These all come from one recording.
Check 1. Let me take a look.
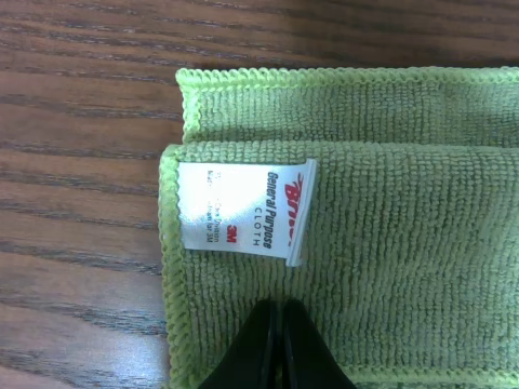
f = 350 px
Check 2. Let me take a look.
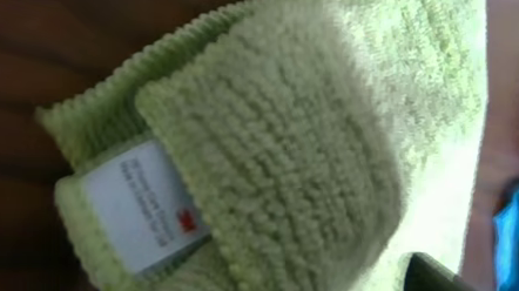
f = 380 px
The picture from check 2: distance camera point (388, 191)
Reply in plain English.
7.4 centimeters.
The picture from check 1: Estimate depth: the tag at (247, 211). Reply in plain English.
Somewhere near 8.5 centimeters.
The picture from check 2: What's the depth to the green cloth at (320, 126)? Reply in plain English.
Looks like 6.8 centimeters.
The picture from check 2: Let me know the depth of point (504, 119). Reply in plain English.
32.2 centimeters, roughly.
